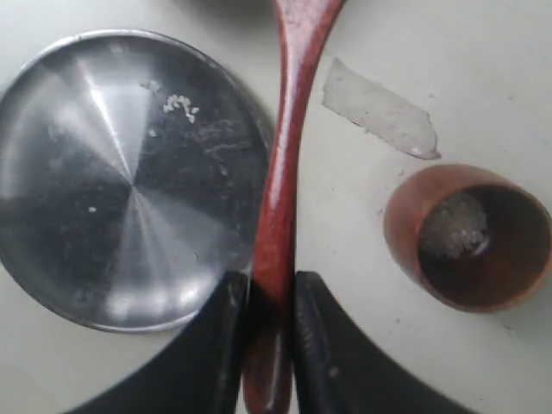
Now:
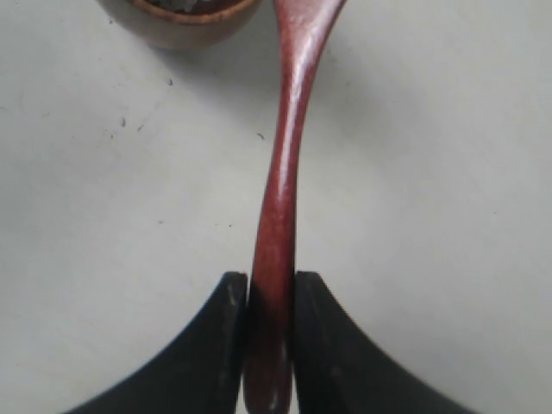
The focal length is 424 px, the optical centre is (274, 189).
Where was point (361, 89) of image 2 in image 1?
out of view
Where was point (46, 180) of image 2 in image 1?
hidden
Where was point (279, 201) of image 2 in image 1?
moved
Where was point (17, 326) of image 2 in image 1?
out of view
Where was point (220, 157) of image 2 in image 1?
[477, 349]
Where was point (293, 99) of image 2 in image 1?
moved
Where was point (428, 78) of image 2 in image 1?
out of view
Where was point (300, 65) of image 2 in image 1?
moved
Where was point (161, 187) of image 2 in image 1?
[429, 373]
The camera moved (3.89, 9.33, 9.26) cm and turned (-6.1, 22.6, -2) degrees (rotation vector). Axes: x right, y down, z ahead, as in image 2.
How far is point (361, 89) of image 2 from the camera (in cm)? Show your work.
Match in image 1: out of view, so can't triangulate
Depth ≈ 24.5 cm
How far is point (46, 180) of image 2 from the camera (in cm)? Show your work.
Match in image 1: hidden, so can't triangulate
Depth ≈ 20.8 cm
